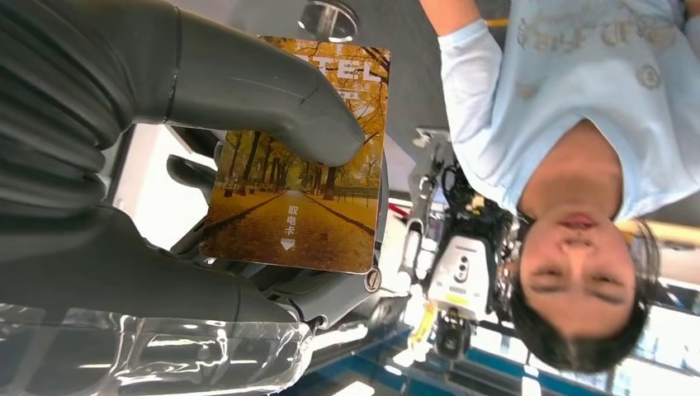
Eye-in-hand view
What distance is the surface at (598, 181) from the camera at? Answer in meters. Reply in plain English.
Close to 0.542 m.
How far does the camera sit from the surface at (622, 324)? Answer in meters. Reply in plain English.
About 0.454 m from the camera.
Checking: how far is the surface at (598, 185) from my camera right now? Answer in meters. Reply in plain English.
Its depth is about 0.543 m.
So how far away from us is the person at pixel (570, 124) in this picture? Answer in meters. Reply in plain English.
Its depth is about 0.567 m.
